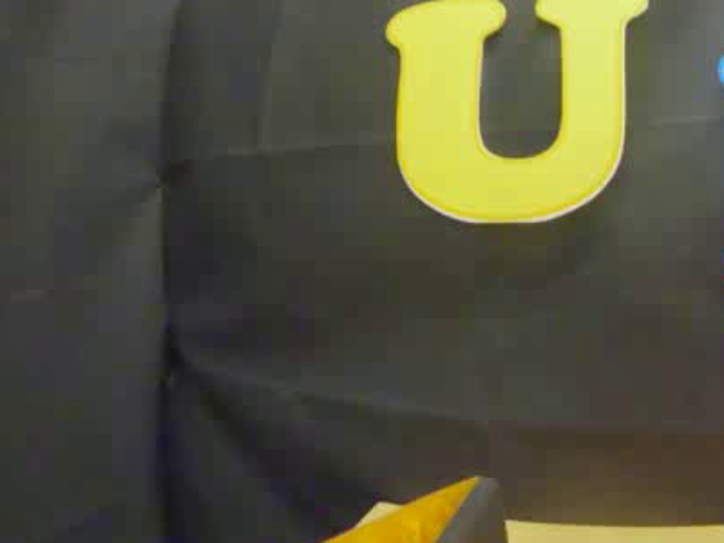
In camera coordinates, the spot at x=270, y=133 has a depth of 37.4 inches.
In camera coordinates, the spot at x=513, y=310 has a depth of 29.1 inches.
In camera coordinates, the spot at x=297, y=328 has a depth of 36.5 inches.
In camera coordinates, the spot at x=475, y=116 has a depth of 29.6 inches.
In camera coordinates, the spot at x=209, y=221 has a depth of 39.9 inches.
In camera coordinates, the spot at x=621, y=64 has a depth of 25.3 inches.
